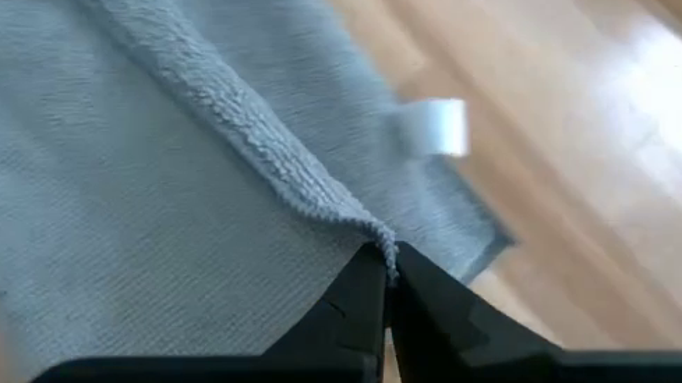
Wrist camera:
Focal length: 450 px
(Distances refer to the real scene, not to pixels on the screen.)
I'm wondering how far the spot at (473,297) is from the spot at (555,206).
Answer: Roughly 130mm.
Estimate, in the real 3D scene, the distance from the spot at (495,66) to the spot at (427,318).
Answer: I'd say 164mm.
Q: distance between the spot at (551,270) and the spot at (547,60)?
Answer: approx 99mm
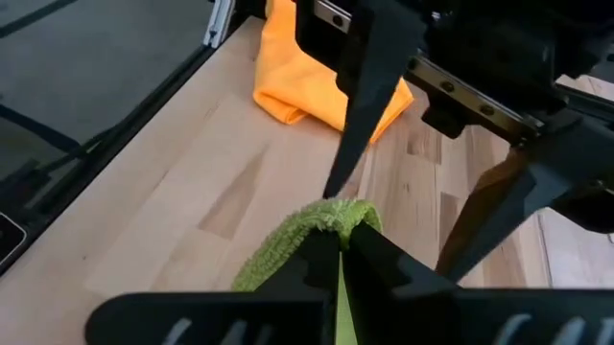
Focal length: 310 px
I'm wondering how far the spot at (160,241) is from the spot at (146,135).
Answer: Roughly 114mm.
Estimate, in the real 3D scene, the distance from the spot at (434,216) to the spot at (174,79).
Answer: I'd say 321mm.
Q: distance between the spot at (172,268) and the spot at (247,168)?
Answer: approx 111mm
